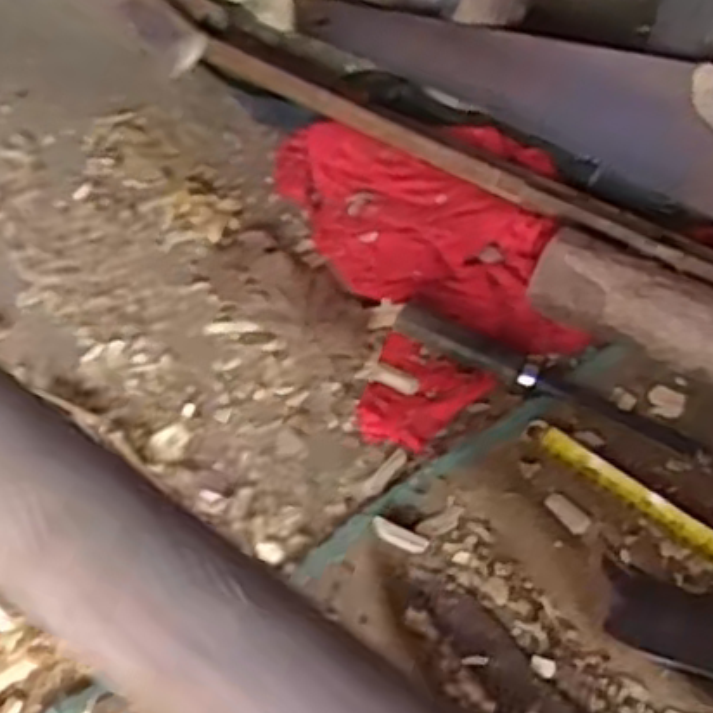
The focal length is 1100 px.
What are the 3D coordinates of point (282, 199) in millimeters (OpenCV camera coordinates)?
(-58, -124, 871)

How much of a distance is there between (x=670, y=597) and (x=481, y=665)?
12.7 centimetres

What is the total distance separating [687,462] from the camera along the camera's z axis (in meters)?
0.724

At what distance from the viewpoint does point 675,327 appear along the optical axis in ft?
2.400

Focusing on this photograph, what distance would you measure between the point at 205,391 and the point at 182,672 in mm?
372

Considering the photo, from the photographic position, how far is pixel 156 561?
425 mm

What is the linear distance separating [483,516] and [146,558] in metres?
0.323

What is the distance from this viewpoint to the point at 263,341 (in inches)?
31.05

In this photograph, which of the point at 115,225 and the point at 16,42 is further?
the point at 16,42

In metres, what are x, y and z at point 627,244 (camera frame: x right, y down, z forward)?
(0.194, -0.080, 0.770)

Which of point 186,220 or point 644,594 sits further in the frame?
point 186,220

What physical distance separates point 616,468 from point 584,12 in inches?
20.46

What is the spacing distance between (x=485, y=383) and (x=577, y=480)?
0.312 feet

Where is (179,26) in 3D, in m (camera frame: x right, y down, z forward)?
(-0.145, -0.271, 0.904)

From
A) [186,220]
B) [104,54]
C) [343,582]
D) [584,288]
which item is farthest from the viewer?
[104,54]

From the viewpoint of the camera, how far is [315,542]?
27.87 inches

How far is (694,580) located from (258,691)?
364 millimetres

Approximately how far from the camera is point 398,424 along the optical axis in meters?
0.739

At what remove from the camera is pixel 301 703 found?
0.410 metres

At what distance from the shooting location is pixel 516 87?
0.857 m

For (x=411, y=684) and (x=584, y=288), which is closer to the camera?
(x=411, y=684)

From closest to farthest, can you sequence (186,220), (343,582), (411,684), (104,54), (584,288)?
(411,684) < (343,582) < (584,288) < (186,220) < (104,54)

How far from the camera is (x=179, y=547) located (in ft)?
1.407
